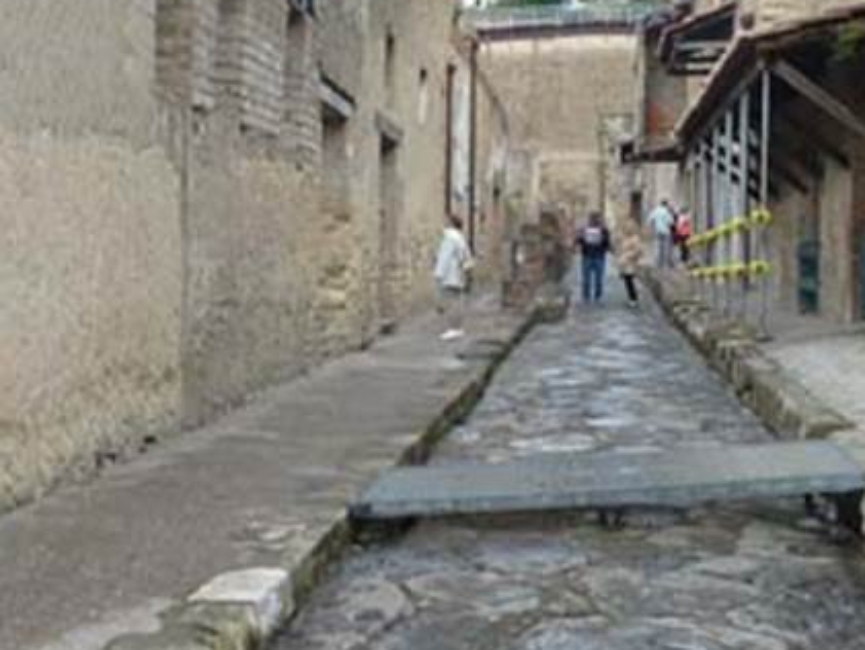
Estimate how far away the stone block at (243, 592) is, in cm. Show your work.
Endpoints: (186, 599), (292, 599)
Actual size ~ 29.7 cm
Size in pixels = 292 - 186 = 106 px
Focal length ~ 1710 px
Distance from the camera = focal length * actual size / size in pixels = 1710 * 29.7 / 106 = 479.1 cm
